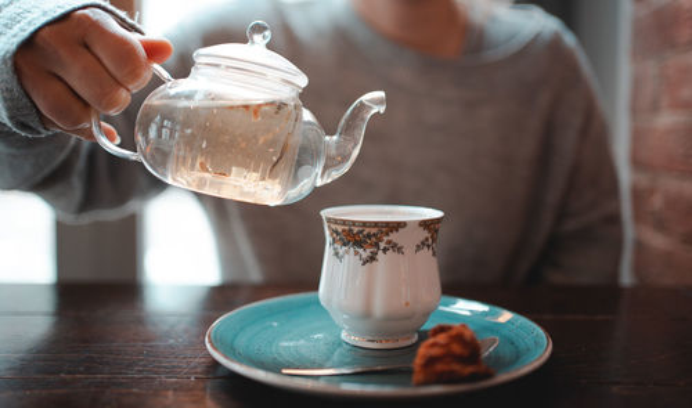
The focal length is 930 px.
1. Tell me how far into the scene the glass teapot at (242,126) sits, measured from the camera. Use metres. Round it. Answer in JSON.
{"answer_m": 0.54}
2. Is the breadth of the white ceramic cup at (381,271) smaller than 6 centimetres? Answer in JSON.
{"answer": false}
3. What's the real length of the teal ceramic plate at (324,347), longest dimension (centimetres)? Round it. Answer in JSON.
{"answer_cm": 22}
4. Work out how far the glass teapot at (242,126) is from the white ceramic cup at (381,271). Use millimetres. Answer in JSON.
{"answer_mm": 127}
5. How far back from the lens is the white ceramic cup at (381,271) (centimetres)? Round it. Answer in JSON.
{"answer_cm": 58}
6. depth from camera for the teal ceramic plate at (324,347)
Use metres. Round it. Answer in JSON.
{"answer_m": 0.58}
